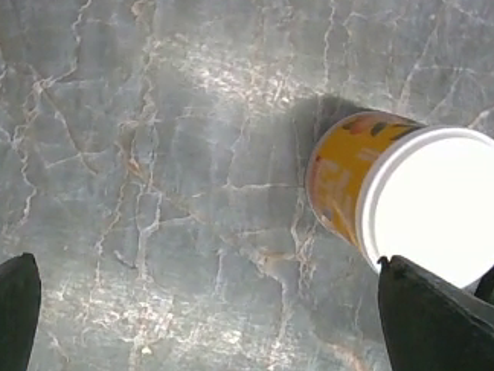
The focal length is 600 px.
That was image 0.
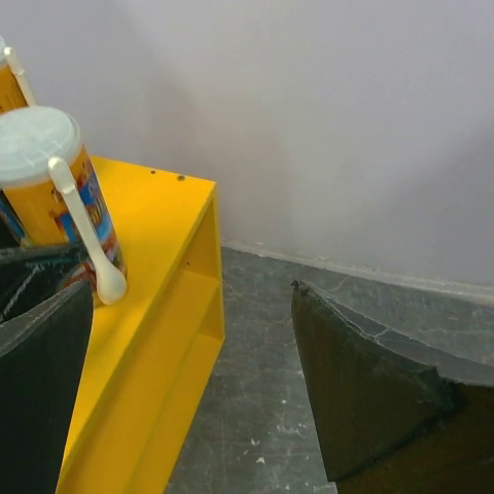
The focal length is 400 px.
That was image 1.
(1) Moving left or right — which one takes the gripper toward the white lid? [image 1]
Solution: left
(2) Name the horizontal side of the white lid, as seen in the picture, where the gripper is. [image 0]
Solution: left
